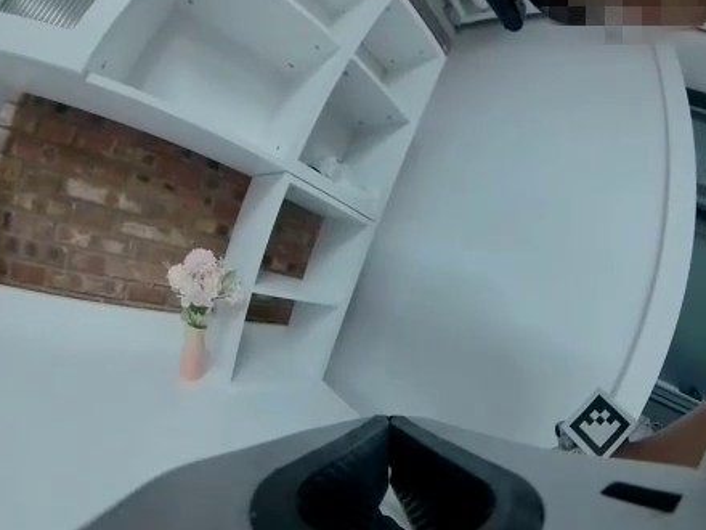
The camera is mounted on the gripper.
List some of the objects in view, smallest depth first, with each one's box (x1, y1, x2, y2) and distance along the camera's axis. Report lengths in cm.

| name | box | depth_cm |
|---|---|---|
| pink flower | [168, 249, 244, 316] | 37.2 |
| pink vase | [180, 324, 207, 382] | 44.9 |

